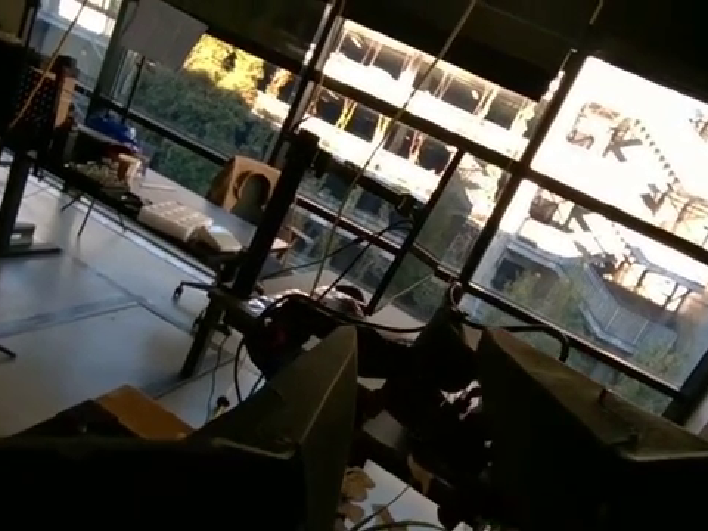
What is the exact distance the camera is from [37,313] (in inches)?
103.46

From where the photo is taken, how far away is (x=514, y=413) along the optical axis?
84 millimetres

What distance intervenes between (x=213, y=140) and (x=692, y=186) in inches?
131.40

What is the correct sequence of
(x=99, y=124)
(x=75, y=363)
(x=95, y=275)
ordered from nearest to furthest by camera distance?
1. (x=75, y=363)
2. (x=99, y=124)
3. (x=95, y=275)

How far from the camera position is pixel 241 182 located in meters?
3.418

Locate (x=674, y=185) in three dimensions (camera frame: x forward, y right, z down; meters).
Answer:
(2.966, 2.046, -0.513)

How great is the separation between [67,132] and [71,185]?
0.808ft

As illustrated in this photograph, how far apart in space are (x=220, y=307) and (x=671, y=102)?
121.90 inches

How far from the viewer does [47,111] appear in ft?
6.975

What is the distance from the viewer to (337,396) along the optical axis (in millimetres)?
79

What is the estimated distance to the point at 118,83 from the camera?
373.5 centimetres

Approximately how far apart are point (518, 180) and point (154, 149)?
2764 millimetres

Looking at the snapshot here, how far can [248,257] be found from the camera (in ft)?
3.754

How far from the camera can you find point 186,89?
367.0 cm

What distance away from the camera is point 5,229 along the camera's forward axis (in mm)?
2979

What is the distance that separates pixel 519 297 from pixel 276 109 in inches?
87.60

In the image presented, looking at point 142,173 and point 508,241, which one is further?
point 508,241

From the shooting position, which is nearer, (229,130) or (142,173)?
(142,173)

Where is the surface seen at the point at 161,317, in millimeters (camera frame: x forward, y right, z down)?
(3198, -1275, 348)

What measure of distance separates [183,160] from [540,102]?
8.653 feet

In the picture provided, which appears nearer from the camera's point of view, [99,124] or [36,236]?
[99,124]

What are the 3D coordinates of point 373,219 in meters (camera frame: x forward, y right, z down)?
(3.449, 0.145, -0.334)

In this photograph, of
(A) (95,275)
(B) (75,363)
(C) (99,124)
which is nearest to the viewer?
(B) (75,363)
